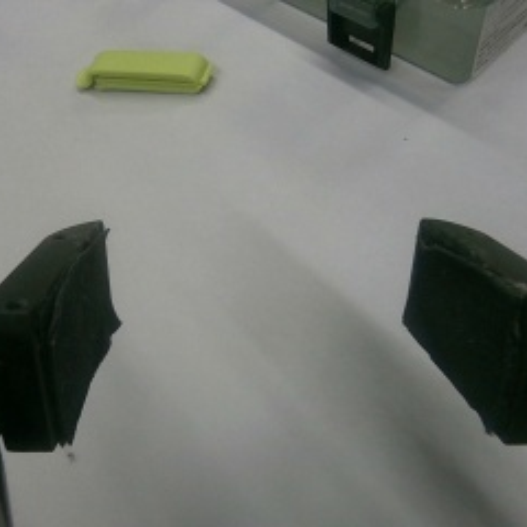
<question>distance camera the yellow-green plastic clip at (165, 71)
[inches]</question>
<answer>7.5 in.</answer>
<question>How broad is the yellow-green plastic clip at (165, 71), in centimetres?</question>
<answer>1.6 cm.</answer>
